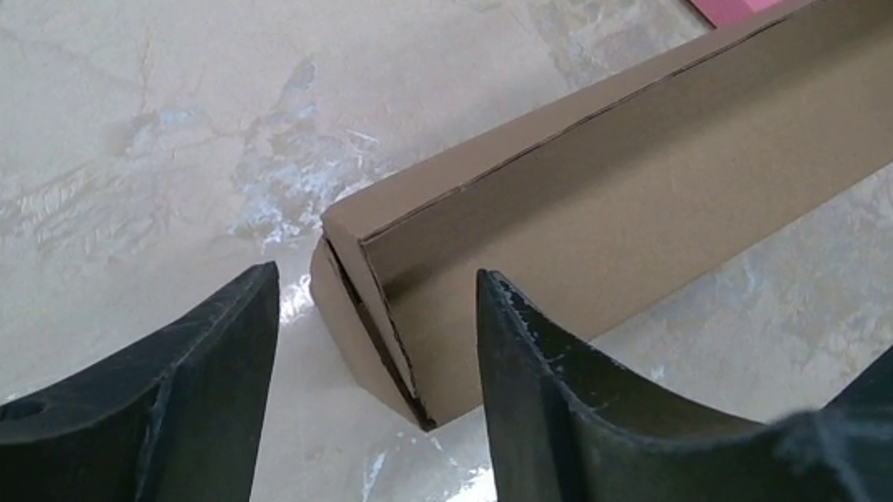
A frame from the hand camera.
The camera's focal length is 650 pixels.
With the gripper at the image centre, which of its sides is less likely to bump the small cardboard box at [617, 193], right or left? left
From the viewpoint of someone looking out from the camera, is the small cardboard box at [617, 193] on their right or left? right
